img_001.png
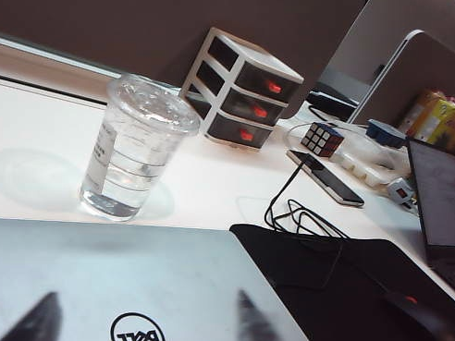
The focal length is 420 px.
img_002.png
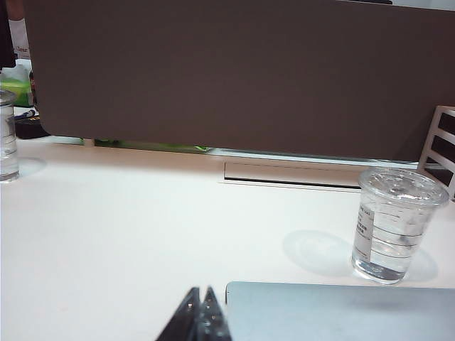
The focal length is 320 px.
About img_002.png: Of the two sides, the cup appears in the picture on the right.
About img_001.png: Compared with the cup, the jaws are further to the right in the image.
